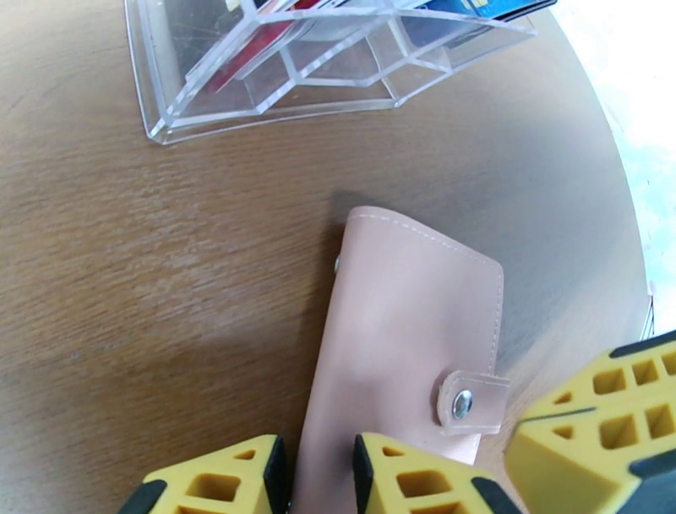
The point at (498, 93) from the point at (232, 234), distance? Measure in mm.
approximately 175 millimeters
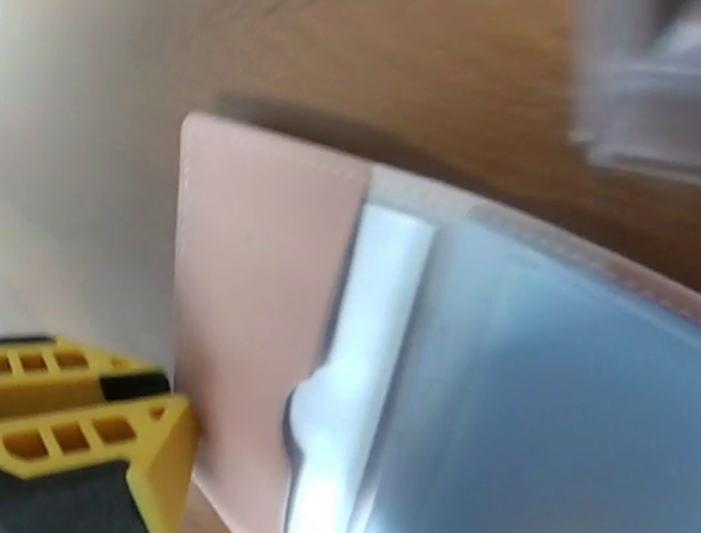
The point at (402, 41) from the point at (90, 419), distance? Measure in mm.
approximately 103 millimeters
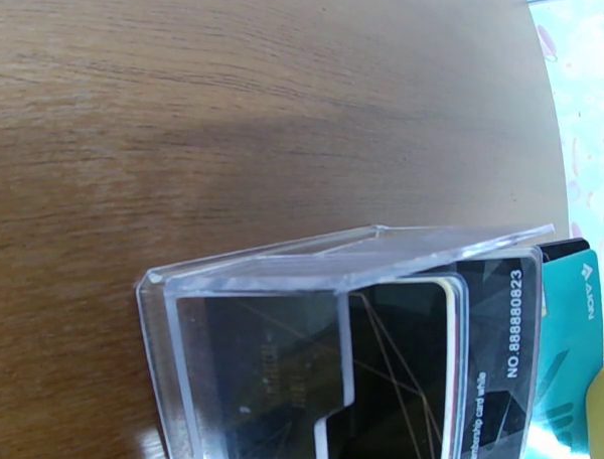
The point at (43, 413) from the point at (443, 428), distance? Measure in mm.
approximately 83 millimeters
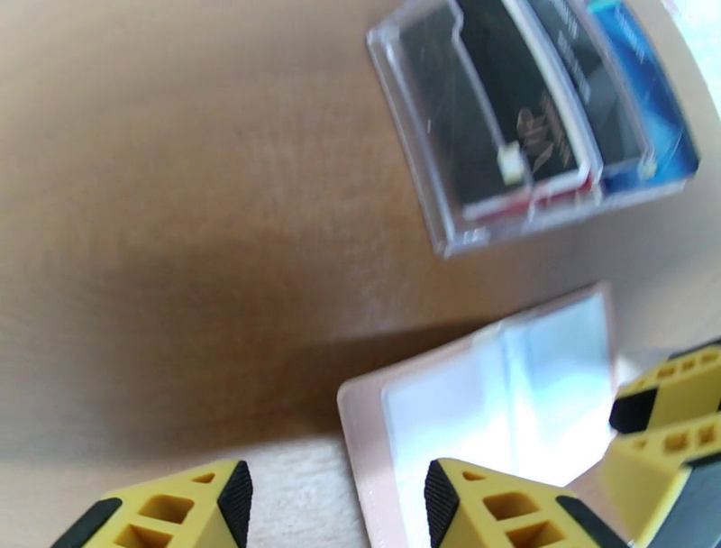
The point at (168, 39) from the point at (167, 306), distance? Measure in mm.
approximately 117 millimeters
